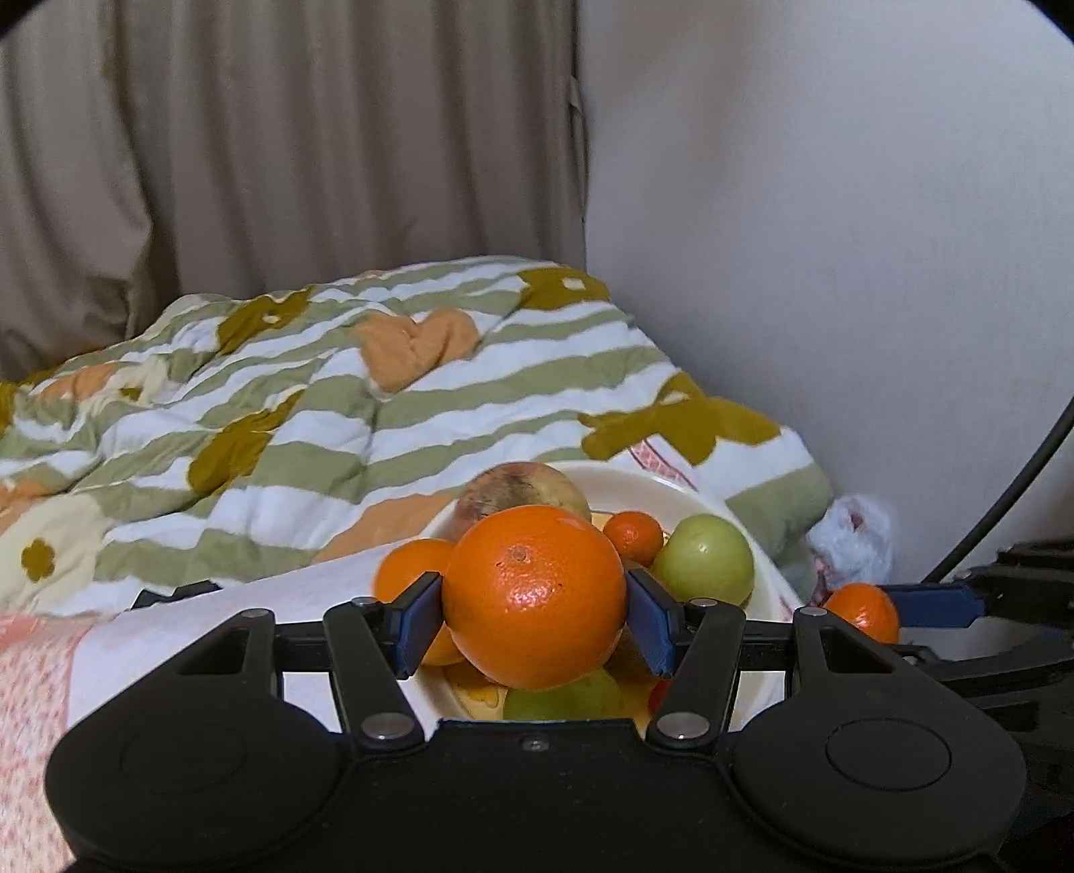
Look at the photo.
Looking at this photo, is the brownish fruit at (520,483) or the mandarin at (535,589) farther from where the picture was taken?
The brownish fruit
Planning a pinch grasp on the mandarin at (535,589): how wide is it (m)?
Approximately 0.052 metres
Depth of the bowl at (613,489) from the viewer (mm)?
Approximately 313 millimetres
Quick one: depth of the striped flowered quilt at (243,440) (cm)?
Approximately 61.7 centimetres
